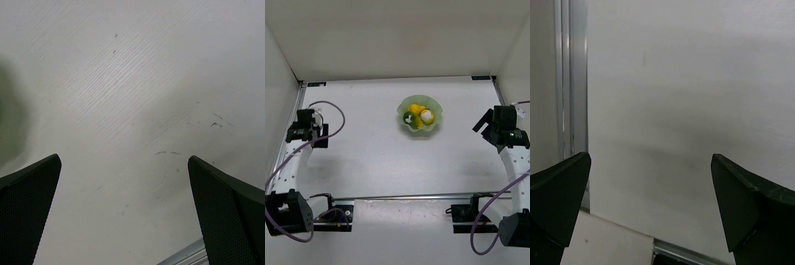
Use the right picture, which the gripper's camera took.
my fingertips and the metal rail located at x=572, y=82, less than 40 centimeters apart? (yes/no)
Yes.
